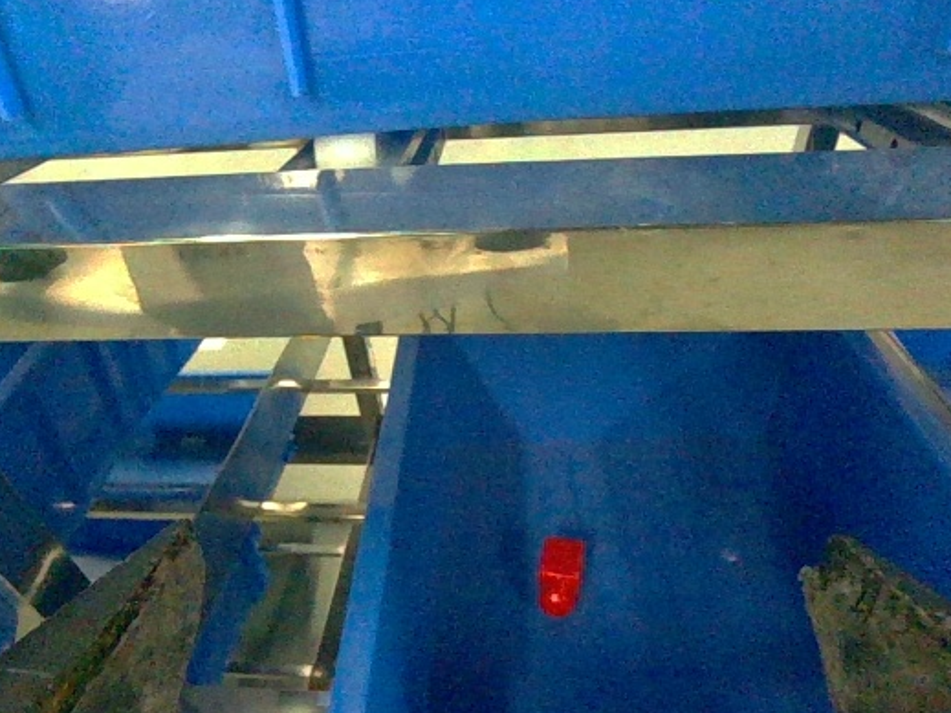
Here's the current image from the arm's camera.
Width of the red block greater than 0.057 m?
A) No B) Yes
A
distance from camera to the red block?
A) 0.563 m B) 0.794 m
A
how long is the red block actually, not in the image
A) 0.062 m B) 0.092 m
A
